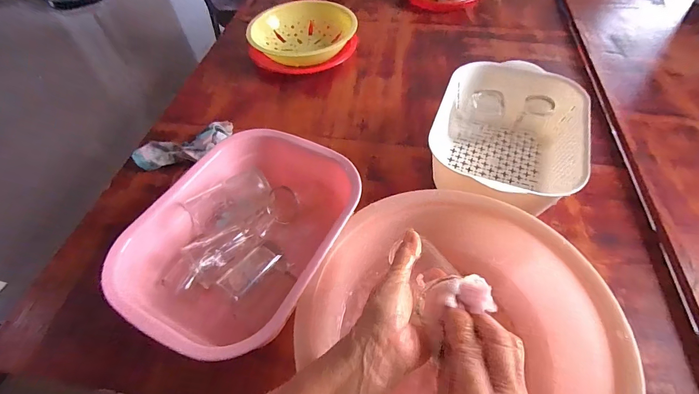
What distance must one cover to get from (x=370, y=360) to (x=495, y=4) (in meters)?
0.995

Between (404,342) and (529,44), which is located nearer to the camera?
(404,342)

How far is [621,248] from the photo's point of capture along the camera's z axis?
1.656ft

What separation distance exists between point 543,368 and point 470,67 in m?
0.488

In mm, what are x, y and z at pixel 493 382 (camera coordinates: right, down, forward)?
(101, 130, 239)

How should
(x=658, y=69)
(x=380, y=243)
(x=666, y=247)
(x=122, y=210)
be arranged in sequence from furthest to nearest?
1. (x=658, y=69)
2. (x=122, y=210)
3. (x=666, y=247)
4. (x=380, y=243)

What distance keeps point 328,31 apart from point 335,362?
847 mm

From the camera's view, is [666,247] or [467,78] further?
[467,78]

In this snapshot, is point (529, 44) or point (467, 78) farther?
point (529, 44)

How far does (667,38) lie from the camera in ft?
2.660

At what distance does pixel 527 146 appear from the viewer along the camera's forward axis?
0.637 metres

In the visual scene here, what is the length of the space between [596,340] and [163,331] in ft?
1.462

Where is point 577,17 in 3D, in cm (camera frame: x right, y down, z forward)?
(59.9, -47.2, 89.8)

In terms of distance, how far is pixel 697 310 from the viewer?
17.13 inches

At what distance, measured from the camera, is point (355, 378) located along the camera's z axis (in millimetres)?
259

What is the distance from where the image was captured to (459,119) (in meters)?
0.663

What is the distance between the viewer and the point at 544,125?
63.8 cm

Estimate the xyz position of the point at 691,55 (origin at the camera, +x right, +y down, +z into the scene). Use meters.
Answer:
(0.768, -0.317, 0.766)

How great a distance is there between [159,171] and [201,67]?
0.343m

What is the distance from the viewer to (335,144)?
2.170ft

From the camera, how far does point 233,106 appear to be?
741 millimetres

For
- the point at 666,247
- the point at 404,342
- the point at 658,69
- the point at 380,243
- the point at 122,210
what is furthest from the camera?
the point at 658,69

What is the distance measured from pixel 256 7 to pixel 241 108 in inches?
20.03
